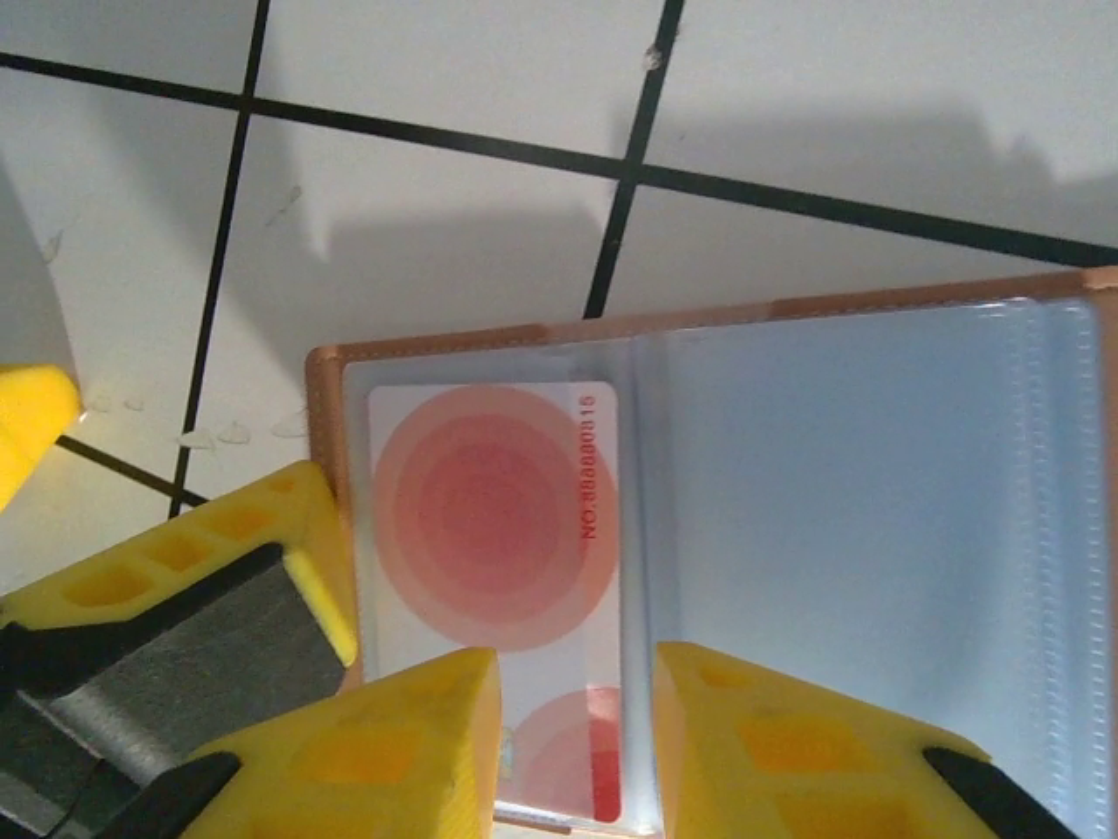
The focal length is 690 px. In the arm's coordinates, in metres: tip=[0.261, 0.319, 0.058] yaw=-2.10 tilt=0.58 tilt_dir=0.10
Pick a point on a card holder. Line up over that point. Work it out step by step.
Card holder: at (863, 497)
Going straight down, the gripper lands at: (654, 602)
Gap right in the image ≈ 0.038 m
Gap up in the image ≈ 0.022 m
Image right, in the arm's axes = (cos(yaw), sin(yaw)) = (cos(-2.10), sin(-2.10)) = (-0.505, -0.863)
Image up, in the arm's axes = (-sin(yaw), cos(yaw)) = (0.863, -0.505)
Move = gap right * image right + gap up * image up = 0.038 * (-0.505, -0.863) + 0.022 * (0.863, -0.505) = (0.000, -0.044) m
Goal = tip + move = (0.261, 0.319) + (0.000, -0.044) = (0.261, 0.275) m
Length of the move = sqrt(0.000^2 + (-0.044)^2) = 0.044 m
Lined up to begin with (within 0.02 m)? 0.044 >= 0.02, so no
